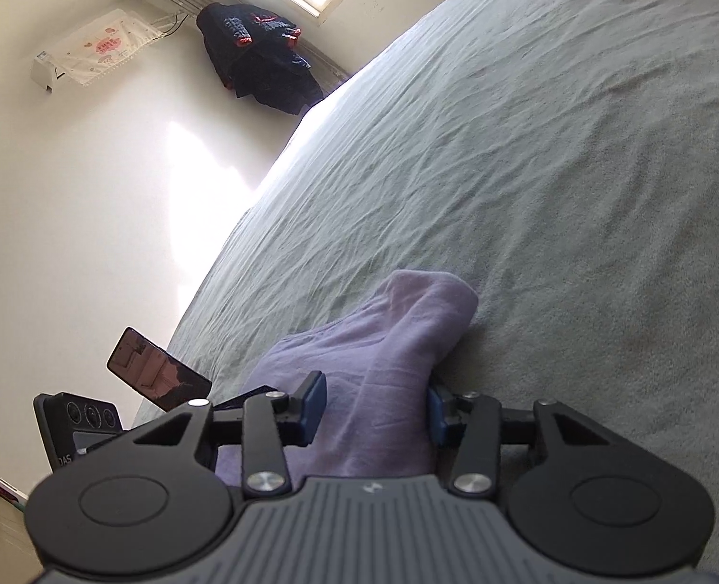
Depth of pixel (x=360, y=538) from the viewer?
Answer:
around 43 mm
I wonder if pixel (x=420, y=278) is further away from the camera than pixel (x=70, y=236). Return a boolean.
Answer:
false
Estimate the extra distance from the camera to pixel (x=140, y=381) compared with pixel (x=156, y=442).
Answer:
around 369 mm
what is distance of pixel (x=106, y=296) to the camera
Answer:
around 1431 mm
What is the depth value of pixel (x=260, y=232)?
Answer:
around 782 mm
